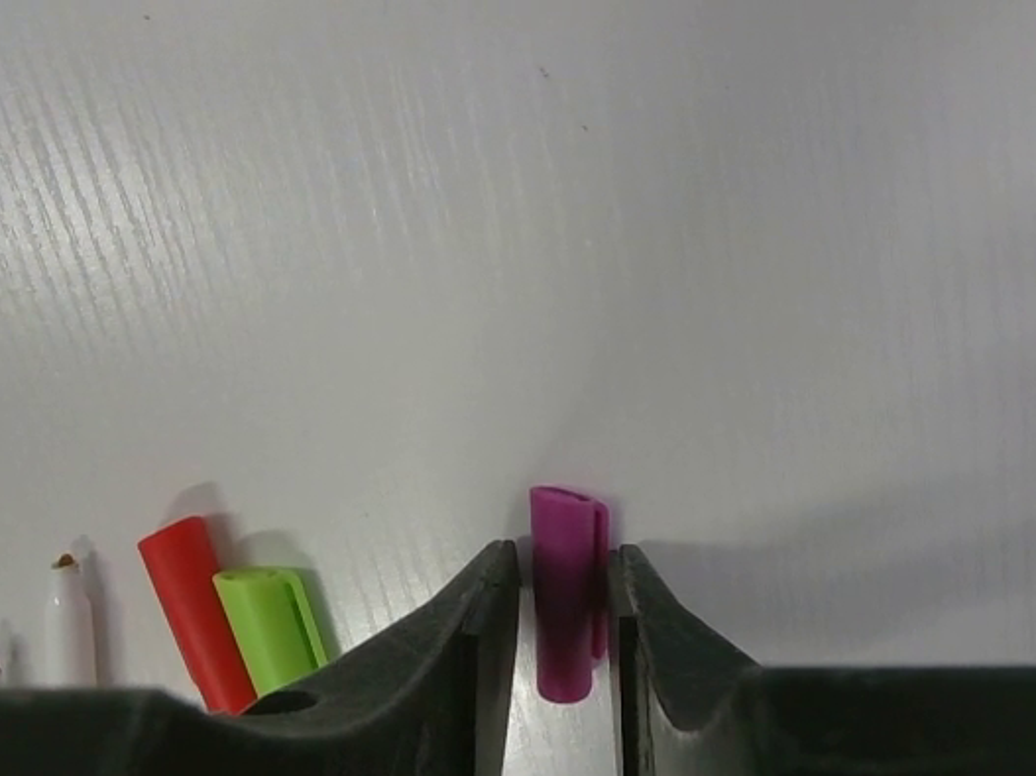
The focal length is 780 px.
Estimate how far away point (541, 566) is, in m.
0.148
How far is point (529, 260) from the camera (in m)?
0.138
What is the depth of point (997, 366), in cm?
14.1
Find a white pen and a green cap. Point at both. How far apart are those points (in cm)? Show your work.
White pen: pixel (69, 613), depth ≈ 15.0 cm
Green cap: pixel (266, 598), depth ≈ 14.6 cm
Gap across the image ≈ 4.1 cm
Depth gap = 15.0 - 14.6 = 0.4 cm
Straight-line distance = sqrt(gap across the image^2 + depth gap^2) = sqrt(4.1^2 + 0.4^2) = 4.1 cm
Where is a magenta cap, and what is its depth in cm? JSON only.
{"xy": [567, 519], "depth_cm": 14.4}
